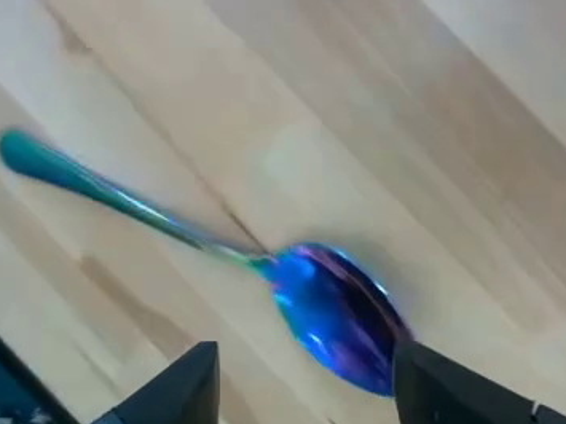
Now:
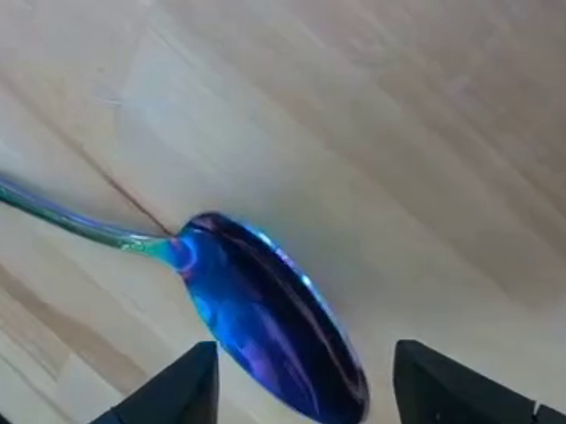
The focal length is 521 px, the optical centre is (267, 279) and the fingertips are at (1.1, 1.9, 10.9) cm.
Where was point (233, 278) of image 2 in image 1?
[322, 291]
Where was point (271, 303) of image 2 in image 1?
[355, 313]
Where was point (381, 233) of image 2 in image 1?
[434, 268]
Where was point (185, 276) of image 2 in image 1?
[275, 287]
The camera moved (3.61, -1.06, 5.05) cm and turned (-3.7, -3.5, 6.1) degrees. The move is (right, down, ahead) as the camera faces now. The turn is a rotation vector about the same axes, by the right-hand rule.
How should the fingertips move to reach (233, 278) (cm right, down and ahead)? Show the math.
In image 1: (322, 291)
Lens distortion: small
With the camera's turn undone = (322, 291) rotated by (3.7, 3.5, -6.1) degrees = (354, 250)
Disparity in x = 354 − 233 = 121 px
Pixels from centre = 354 − 267 = 87 px
Depth = (focal length × move right − pixels from centre × move ahead) ÷ disparity = (521 × 3.61 − 87 × 5.05) ÷ 121 = (1880.81 − 439.35) ÷ 121 = 1441.46 ÷ 121 = 11.9 cm
Right of the camera = (x − centre x) × depth ÷ focal length = (233 − 267) × 11.9 ÷ 521 = -0.8 cm
Down from the camera = (y − centre y) × depth ÷ focal length = (278 − 279) × 11.9 ÷ 521 = 0.0 cm
From the fingertips = (right, down, depth) − fingertips = (-0.8, 0.0, 11.9) − (1.1, 1.9, 10.9) = (-1.9, -1.9, 1.0) cm
Between the fingers? no
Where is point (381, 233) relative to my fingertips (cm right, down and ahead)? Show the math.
In image 1: (434, 268)
Lens distortion: small
With the camera's turn undone = (434, 268) rotated by (3.7, 3.5, -6.1) degrees = (467, 214)
Disparity in x = 467 − 381 = 86 px
Pixels from centre = 467 − 267 = 200 px
Depth = (focal length × move right − pixels from centre × move ahead) ÷ disparity = (521 × 3.61 − 200 × 5.05) ÷ 86 = (1880.81 − 1010) ÷ 86 = 870.81 ÷ 86 = 10.1 cm
Right of the camera = (x − centre x) × depth ÷ focal length = (381 − 267) × 10.1 ÷ 521 = 2.2 cm
Down from the camera = (y − centre y) × depth ÷ focal length = (233 − 279) × 10.1 ÷ 521 = -0.9 cm
From the fingertips = (right, down, depth) − fingertips = (2.2, -0.9, 10.1) − (1.1, 1.9, 10.9) = (1.1, -2.8, -0.8) cm
Between the fingers? no
